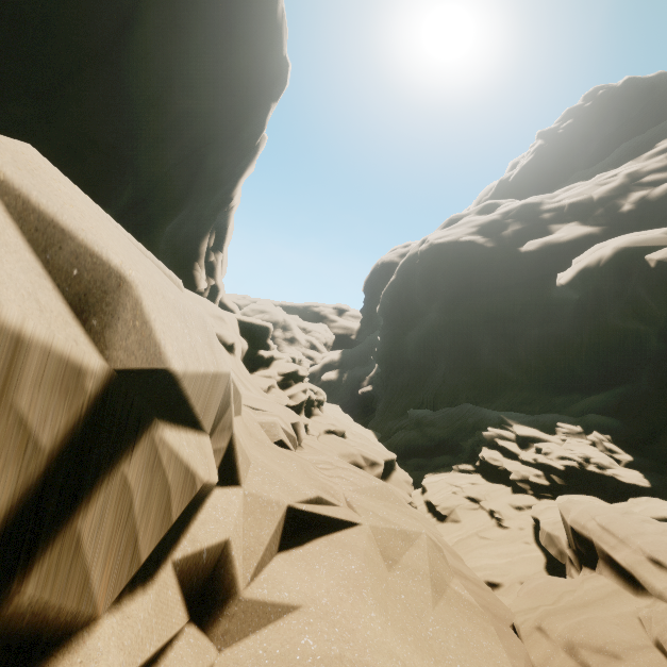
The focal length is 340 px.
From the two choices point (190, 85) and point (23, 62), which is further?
point (190, 85)

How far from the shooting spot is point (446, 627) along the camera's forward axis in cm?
266

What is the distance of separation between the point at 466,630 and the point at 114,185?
60.9 feet

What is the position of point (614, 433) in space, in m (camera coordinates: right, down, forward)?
(15.02, 5.35, 18.11)

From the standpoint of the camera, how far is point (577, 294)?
2607 centimetres

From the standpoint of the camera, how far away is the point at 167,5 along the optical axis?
43.3 feet

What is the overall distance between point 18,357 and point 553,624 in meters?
11.4

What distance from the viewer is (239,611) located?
182cm

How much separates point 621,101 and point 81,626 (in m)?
78.7

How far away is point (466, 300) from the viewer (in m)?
37.0

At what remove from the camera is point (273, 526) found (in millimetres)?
2293

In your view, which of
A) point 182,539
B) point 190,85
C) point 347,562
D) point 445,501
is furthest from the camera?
point 445,501

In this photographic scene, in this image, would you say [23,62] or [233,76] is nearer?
[23,62]

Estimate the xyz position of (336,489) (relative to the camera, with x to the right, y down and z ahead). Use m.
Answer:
(0.04, 1.67, 3.64)

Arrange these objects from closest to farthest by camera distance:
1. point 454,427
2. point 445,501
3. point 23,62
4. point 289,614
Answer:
point 289,614
point 23,62
point 445,501
point 454,427

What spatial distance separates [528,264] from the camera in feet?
109

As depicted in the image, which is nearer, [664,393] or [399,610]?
[399,610]

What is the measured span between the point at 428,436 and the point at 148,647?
29085 mm

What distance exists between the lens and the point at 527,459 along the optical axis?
1783 cm

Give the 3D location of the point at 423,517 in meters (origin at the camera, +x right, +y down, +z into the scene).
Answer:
(2.63, 5.33, 9.85)

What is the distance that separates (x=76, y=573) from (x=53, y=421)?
0.45 metres

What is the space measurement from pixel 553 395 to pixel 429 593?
26.9 metres

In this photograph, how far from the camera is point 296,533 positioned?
8.62 ft
